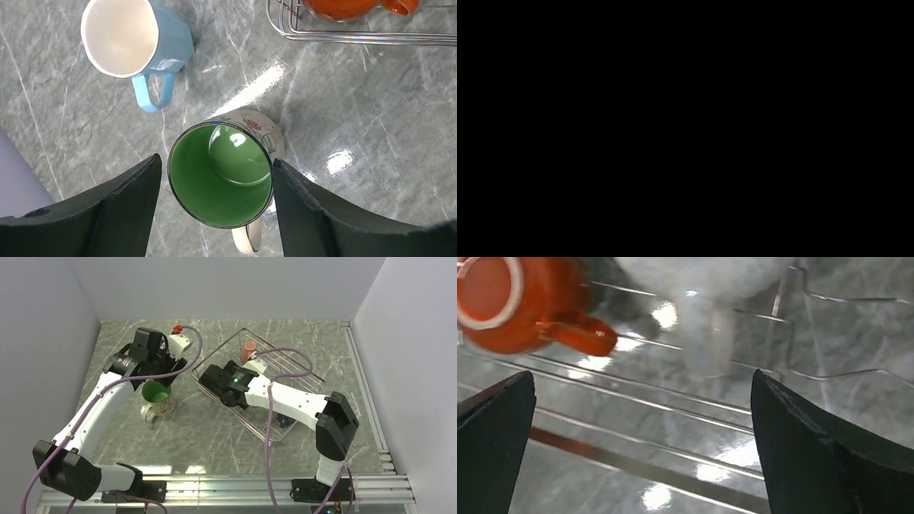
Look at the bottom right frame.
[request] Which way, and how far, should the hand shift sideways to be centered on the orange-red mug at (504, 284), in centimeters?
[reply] left: 7.6
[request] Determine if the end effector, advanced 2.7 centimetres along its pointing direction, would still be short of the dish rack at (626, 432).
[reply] yes
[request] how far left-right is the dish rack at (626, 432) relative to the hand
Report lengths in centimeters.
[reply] left: 1.6
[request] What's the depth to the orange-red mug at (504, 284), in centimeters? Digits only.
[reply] 22.3
